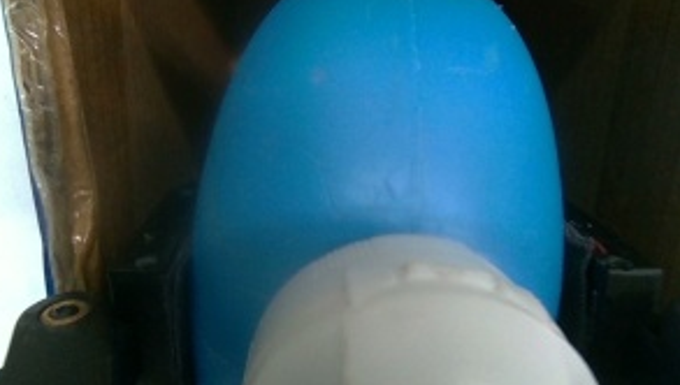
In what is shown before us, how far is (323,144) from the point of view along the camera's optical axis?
68mm

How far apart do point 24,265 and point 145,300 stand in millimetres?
215

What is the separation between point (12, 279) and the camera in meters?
0.243

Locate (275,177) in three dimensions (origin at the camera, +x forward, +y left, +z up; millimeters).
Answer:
(69, 9, 2)

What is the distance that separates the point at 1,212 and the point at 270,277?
225 millimetres

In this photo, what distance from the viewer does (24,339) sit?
61 millimetres

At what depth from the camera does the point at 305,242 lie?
2.68 inches

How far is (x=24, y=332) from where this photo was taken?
62 mm

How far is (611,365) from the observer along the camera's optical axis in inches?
3.18

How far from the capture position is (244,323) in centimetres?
7.2

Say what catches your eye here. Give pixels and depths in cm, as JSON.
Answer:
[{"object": "blue bottle", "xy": [386, 156], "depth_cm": 6.8}]

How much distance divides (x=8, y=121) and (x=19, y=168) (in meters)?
0.022

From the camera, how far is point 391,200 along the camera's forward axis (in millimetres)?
68

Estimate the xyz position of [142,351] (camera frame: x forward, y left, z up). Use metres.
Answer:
(0.073, 0.029, -0.023)
